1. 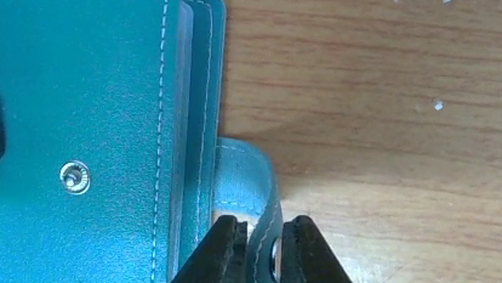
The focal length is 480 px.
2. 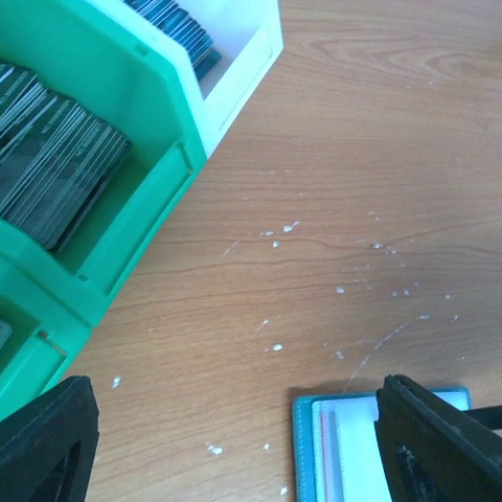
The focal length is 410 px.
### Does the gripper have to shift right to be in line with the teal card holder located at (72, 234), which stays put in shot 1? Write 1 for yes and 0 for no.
0

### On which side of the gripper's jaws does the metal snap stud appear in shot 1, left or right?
left

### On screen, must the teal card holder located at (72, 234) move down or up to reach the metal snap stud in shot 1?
up

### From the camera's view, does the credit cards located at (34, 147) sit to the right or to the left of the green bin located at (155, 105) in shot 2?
left

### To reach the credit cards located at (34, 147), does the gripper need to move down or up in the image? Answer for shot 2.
up

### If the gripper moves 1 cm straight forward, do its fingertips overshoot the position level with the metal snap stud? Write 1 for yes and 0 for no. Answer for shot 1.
0

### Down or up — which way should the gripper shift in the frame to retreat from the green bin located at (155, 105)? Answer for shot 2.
down

